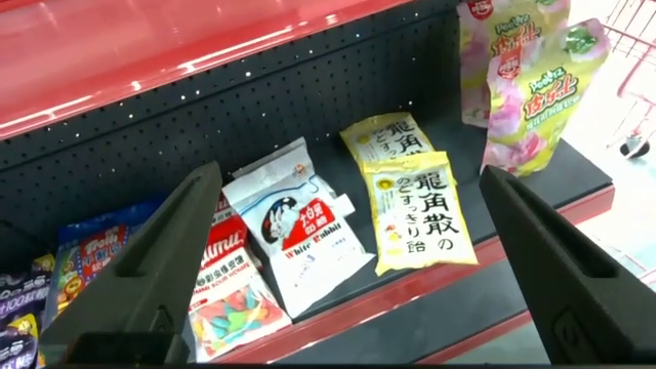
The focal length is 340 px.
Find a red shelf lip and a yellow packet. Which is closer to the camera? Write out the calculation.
Red shelf lip: pixel (92, 51), depth ~ 11.7 cm
Yellow packet: pixel (420, 226), depth ~ 46.5 cm
Compare the depths: 11.7 < 46.5
Closer: red shelf lip
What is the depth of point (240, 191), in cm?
50.5
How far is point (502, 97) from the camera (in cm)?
41.5
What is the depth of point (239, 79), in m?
0.485
